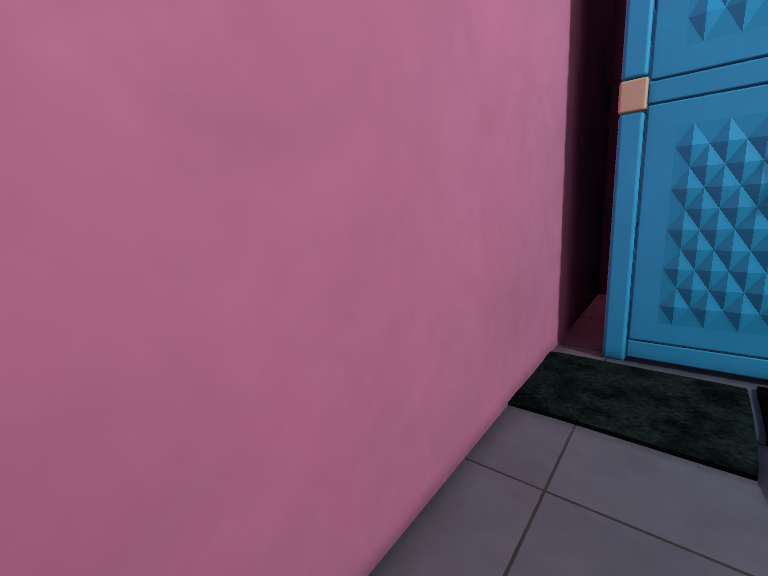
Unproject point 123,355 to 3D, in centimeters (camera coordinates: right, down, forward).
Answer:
(-15.7, 4.1, 22.0)

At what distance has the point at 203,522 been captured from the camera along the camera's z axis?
0.879 feet

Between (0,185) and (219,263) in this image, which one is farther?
(219,263)

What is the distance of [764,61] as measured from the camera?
68.4cm

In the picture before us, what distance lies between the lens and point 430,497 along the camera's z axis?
21.24 inches

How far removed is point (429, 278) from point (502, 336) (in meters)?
0.31

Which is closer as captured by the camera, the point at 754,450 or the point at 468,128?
the point at 468,128

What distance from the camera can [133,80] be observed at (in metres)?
0.21

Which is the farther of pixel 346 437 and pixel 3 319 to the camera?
pixel 346 437

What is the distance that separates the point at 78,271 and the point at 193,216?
7.1 cm

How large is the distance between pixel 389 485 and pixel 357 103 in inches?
17.24

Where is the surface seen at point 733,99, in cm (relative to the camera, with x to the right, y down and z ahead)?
(69.1, -37.3, 71.9)

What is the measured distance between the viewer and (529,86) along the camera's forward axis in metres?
0.71

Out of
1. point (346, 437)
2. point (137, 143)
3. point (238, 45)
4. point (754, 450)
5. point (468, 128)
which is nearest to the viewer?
point (137, 143)

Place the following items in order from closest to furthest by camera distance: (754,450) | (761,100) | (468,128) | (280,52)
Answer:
(280,52), (468,128), (754,450), (761,100)

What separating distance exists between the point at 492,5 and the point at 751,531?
0.80 metres

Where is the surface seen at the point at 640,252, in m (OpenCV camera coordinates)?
(0.611, -0.085, 0.866)

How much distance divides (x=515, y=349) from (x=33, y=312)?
0.76 meters

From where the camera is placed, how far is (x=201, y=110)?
24.2cm

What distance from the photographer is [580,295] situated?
4.179ft

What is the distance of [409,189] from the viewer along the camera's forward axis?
43.2cm

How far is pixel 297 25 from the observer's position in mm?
294

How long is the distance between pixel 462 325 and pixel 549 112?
578 millimetres
